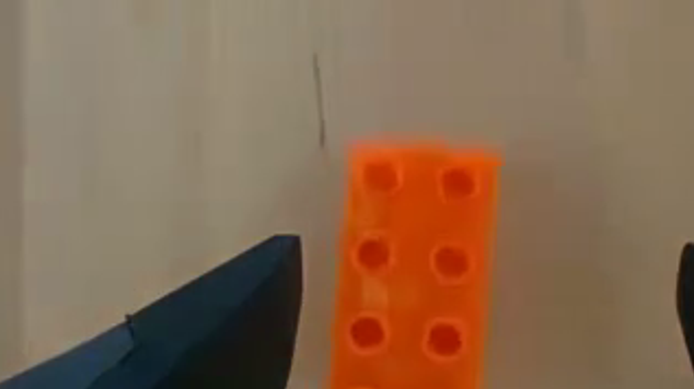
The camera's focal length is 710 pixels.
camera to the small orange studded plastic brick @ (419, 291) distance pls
That's 5.9 inches.
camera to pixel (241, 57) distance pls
That's 7.2 inches.
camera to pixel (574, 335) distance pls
That's 6.7 inches.
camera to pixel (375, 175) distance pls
That's 5.9 inches.
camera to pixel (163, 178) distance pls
That's 7.2 inches.
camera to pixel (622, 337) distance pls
That's 6.6 inches.
